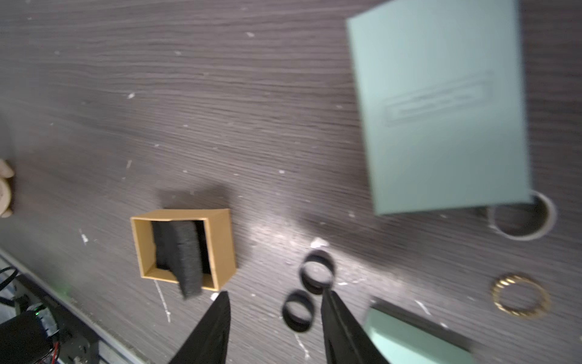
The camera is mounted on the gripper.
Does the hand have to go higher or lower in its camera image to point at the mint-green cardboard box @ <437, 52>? up
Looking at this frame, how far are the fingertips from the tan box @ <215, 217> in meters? roughly 0.071 m
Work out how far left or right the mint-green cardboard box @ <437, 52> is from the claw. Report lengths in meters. right: 0.057 m
